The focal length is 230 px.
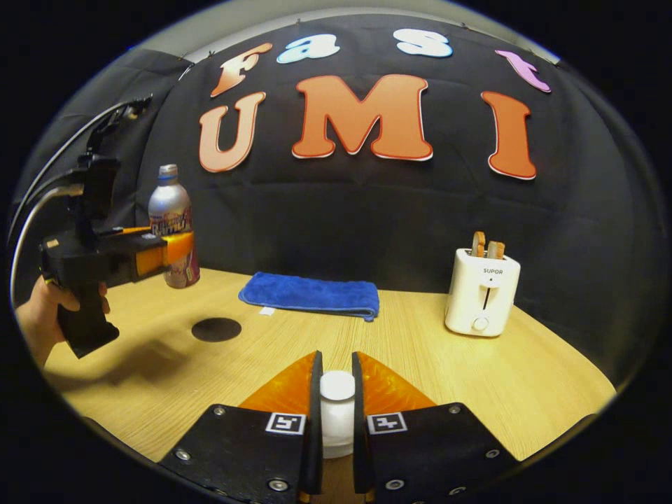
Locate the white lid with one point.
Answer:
(338, 383)

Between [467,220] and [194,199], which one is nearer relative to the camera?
[467,220]

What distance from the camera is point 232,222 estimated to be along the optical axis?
647 millimetres

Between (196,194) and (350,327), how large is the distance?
0.71 metres

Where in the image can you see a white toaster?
(481, 291)

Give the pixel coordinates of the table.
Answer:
(514,392)

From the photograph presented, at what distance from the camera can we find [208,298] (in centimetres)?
48.8

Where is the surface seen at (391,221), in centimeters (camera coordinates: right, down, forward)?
(13.7, -8.6, 53.6)

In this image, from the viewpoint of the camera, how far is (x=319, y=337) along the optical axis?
358mm

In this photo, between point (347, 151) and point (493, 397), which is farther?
point (347, 151)

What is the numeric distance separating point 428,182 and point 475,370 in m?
0.46

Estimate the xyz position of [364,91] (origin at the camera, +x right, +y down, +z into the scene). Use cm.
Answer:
(7.8, -49.5, 45.2)

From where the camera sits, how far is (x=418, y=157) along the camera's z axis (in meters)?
0.47

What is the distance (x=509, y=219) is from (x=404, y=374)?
0.49 m

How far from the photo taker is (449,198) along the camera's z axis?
18.86 inches

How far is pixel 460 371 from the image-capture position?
240 millimetres

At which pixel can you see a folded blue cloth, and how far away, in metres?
[309, 294], 0.510 metres

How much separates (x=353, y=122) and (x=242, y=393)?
2.166 feet

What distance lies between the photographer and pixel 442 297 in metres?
0.53

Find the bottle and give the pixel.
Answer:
(171,227)

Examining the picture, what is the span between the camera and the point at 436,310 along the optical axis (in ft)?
1.52

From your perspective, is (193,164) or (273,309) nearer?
(273,309)

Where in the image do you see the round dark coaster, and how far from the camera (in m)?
[216,329], 0.352 m
